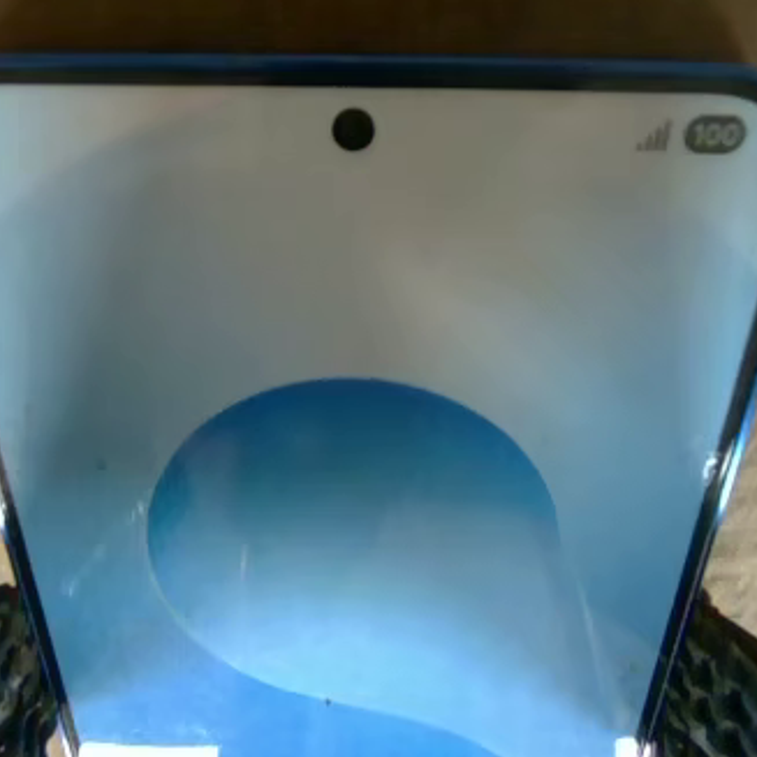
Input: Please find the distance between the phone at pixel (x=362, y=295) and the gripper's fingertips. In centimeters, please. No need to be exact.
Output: My estimate: 5 cm.
